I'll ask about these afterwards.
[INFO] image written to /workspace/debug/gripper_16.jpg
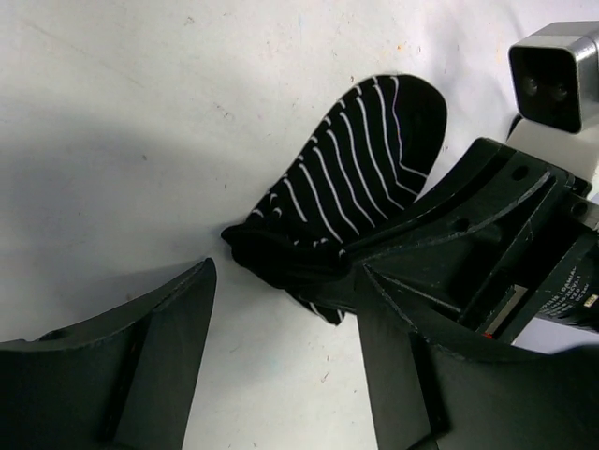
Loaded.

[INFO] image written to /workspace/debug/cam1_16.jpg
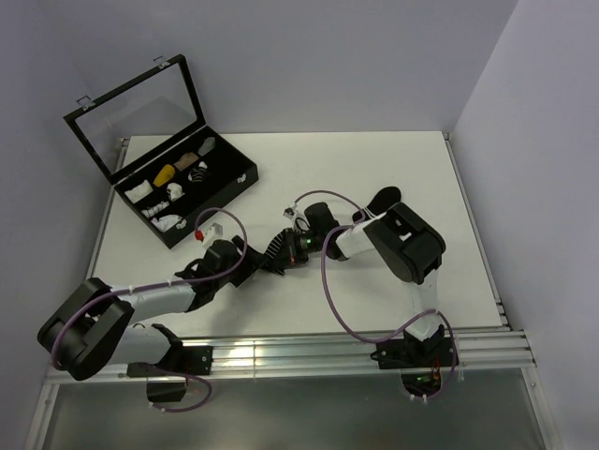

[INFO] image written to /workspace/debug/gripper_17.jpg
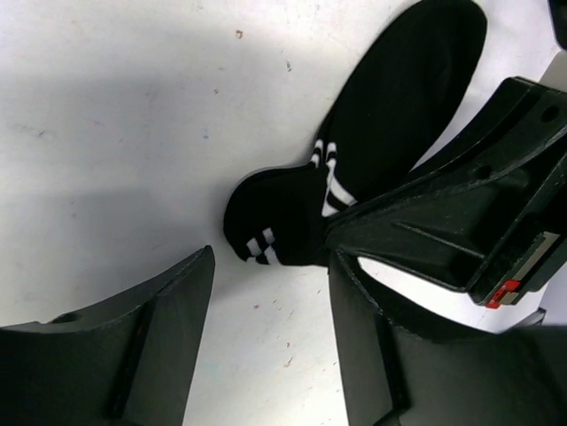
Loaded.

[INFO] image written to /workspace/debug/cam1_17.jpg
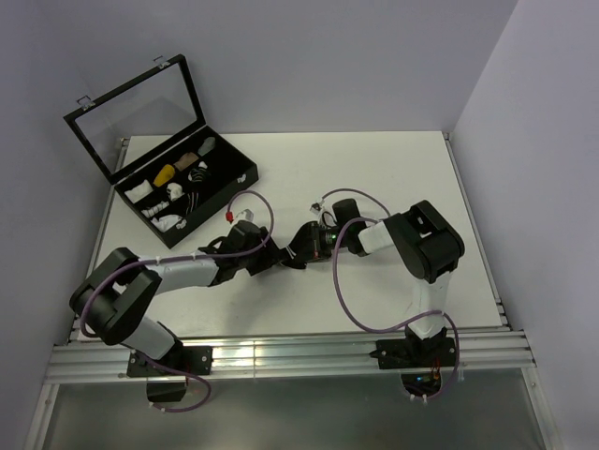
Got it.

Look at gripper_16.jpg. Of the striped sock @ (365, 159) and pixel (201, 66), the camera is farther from the striped sock @ (365, 159).
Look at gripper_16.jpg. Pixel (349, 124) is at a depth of 7.3 inches.
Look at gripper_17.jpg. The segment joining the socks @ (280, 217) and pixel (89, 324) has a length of 4.0 inches.
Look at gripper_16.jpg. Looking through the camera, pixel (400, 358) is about 3.2 inches away.
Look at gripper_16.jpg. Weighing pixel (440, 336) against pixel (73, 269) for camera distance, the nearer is pixel (440, 336).
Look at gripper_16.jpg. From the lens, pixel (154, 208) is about 5.2 inches away.
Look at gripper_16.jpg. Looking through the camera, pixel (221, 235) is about 6.0 inches away.
